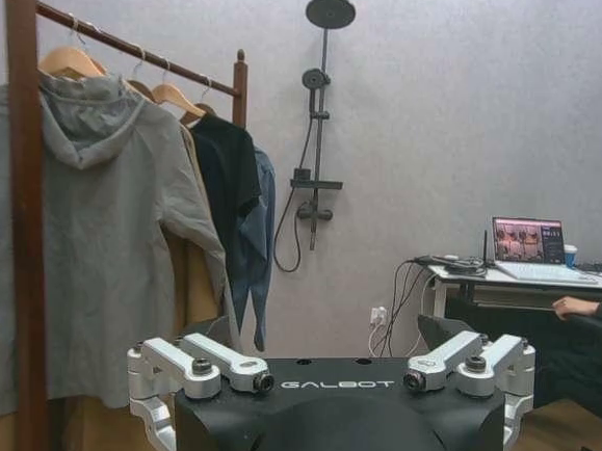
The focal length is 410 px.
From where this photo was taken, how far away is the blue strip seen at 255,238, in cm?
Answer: 129.2 cm
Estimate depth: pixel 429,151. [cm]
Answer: 220.8 cm
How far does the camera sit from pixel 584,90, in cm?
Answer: 213.8 cm
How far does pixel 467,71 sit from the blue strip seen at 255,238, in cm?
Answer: 159.8 cm
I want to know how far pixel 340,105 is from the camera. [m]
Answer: 2.213 m
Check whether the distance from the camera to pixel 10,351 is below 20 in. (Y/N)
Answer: N
